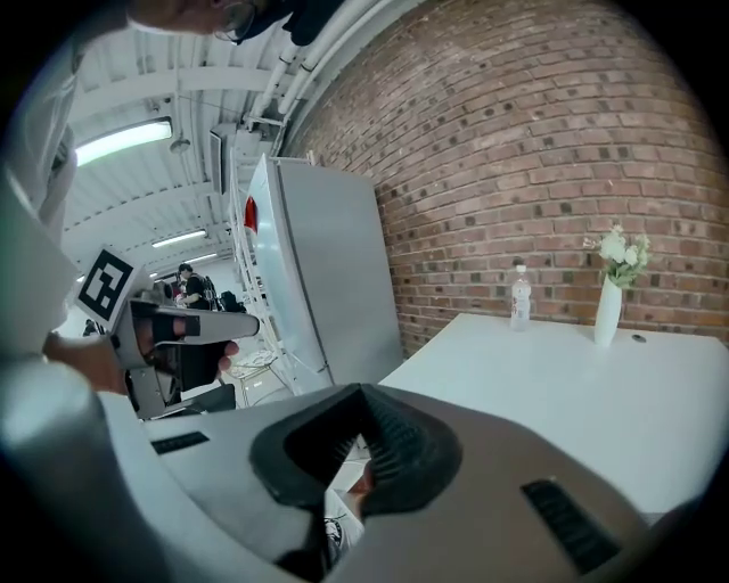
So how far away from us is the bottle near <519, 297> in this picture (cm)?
44.0 cm

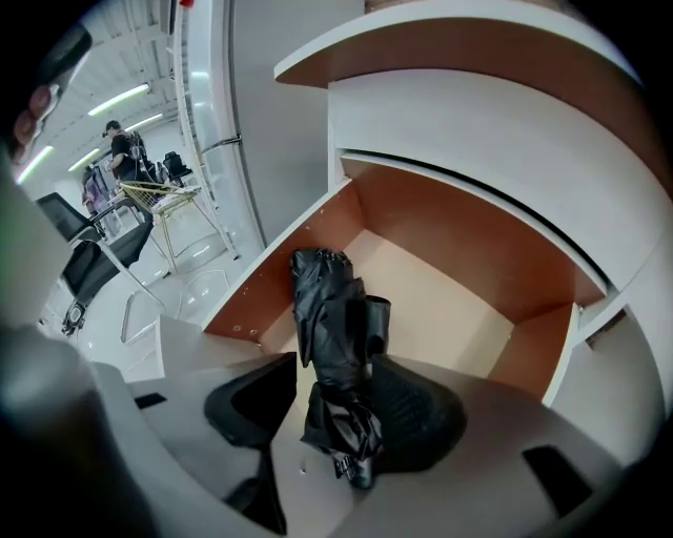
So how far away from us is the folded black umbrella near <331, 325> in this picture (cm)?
13.8 cm

